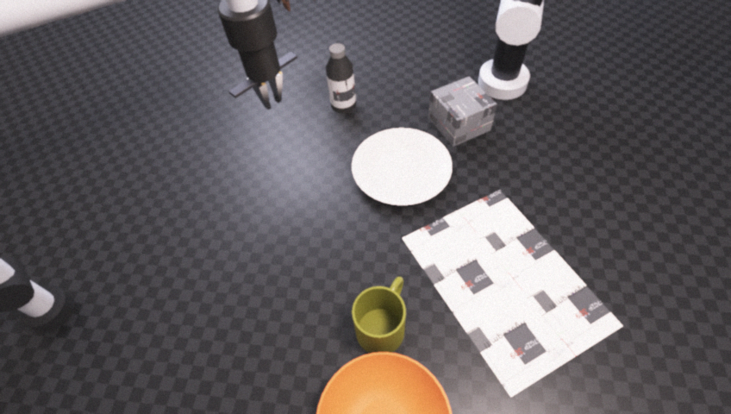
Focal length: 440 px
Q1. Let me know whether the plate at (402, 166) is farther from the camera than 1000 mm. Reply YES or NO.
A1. NO.

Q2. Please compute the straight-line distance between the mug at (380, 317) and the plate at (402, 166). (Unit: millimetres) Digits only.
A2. 307

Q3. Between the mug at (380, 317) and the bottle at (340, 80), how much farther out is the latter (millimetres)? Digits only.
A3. 196

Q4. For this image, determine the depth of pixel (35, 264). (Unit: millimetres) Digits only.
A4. 783

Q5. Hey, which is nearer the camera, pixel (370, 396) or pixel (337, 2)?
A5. pixel (370, 396)

